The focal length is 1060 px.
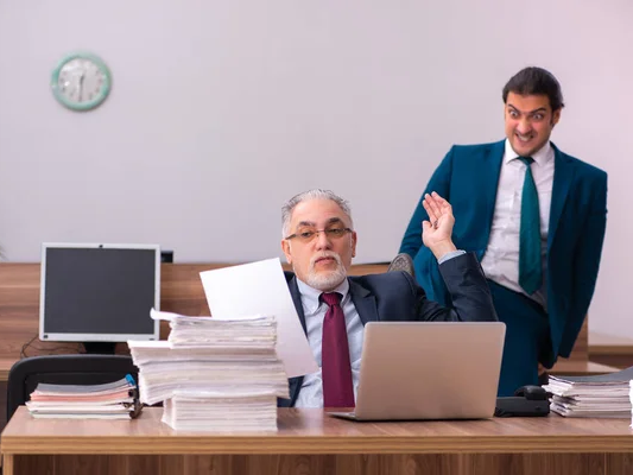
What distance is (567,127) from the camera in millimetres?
6533

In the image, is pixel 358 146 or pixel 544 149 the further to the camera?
pixel 358 146

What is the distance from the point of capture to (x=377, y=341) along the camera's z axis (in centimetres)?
184

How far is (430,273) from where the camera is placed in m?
3.24

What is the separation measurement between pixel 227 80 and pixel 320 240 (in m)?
3.82

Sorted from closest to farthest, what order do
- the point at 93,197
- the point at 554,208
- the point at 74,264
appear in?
the point at 554,208 < the point at 74,264 < the point at 93,197

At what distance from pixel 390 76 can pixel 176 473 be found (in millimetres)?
4651

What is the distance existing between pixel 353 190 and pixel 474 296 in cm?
396

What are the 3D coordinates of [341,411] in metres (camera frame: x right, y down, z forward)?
(0.05, 0.33, 2.04)

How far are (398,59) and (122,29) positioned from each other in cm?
163

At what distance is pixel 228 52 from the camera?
6221mm

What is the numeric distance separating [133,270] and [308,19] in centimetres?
251

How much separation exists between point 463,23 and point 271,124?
1.33 metres

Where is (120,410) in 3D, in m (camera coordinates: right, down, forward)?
(-0.34, 0.30, 1.85)

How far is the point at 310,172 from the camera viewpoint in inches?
247

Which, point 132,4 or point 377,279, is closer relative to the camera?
point 377,279

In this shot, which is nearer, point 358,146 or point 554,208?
point 554,208

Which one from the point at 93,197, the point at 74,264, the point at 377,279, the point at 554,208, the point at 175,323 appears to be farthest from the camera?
the point at 93,197

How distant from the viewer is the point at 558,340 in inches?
129

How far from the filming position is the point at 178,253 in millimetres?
6213

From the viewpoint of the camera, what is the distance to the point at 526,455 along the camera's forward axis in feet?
6.71

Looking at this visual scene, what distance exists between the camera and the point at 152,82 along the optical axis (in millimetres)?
6183

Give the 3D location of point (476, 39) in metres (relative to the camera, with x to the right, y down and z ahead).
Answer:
(0.97, -1.20, 6.43)
